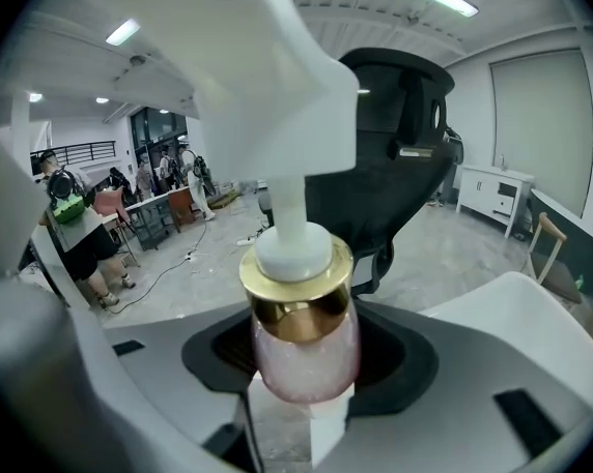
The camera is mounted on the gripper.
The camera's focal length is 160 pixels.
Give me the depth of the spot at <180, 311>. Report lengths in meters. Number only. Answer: 1.052
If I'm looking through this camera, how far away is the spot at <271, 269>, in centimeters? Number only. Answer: 5.3
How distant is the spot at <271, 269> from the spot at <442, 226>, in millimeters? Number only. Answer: 2378
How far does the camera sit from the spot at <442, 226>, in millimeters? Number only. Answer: 1534
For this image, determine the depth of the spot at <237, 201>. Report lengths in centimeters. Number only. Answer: 418.9
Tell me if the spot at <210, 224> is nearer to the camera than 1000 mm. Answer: No.
